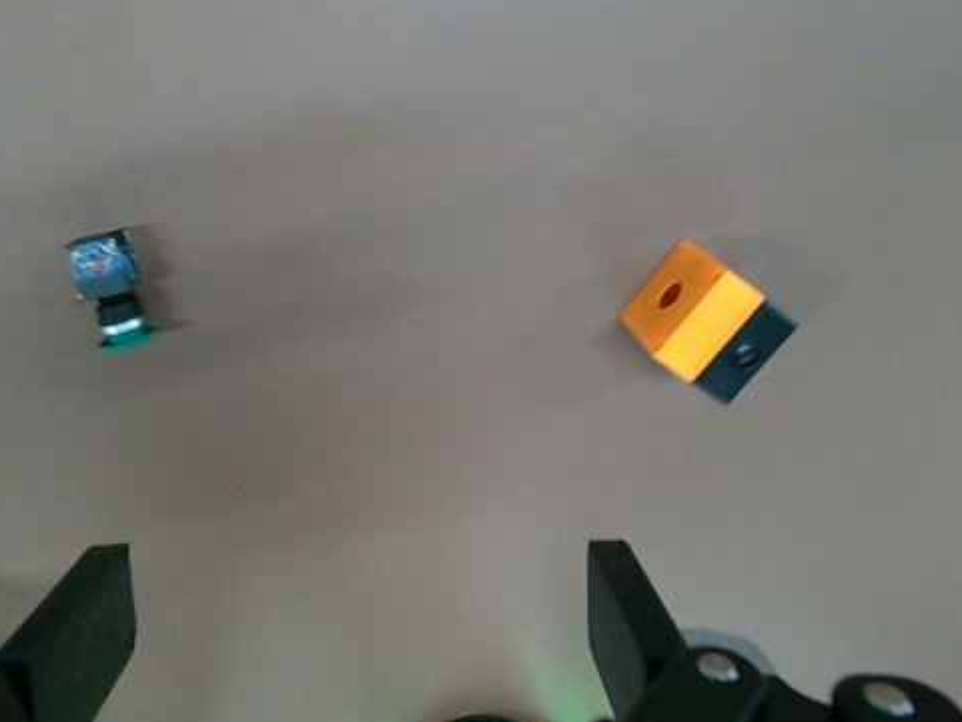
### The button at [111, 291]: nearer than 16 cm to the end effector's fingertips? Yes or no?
no

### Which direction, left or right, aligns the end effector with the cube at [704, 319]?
right

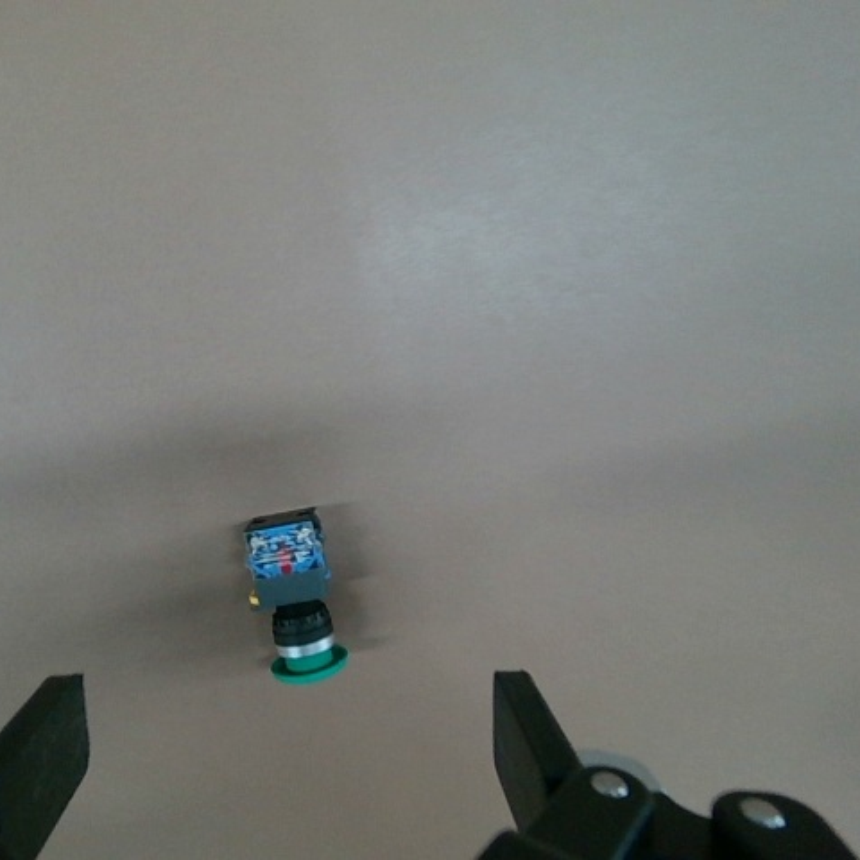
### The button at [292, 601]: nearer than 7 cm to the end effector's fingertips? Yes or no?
no

